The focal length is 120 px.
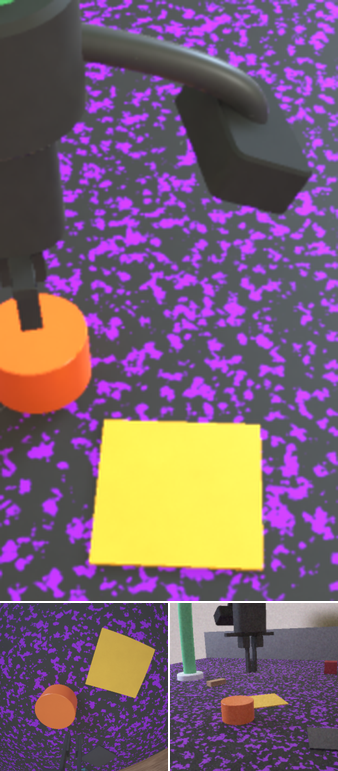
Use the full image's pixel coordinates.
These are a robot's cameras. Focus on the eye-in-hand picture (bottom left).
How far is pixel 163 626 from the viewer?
145 mm

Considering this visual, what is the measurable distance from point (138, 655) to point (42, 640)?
13.8 centimetres

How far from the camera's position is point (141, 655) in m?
0.16

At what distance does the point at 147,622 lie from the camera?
14.6cm

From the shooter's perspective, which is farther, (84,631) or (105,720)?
(105,720)

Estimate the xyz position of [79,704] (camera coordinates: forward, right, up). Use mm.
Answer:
(195, -7, -27)

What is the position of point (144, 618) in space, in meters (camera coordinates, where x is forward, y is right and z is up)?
(0.144, 0.085, 0.100)

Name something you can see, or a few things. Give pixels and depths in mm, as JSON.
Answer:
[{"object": "tile", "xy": [119, 663], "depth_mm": 168}, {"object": "cylinder", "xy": [57, 706], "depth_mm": 157}]

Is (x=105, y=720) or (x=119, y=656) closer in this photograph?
(x=119, y=656)

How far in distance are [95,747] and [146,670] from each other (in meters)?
0.18

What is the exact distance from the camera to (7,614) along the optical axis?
0.467 ft

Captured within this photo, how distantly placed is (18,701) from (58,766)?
19.5cm

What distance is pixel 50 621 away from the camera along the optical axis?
15.0 cm

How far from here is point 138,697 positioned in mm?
189

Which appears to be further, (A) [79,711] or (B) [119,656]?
(A) [79,711]

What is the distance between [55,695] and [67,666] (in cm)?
4.8

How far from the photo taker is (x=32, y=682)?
7.21 inches

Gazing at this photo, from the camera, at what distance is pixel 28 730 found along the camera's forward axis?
22.0cm
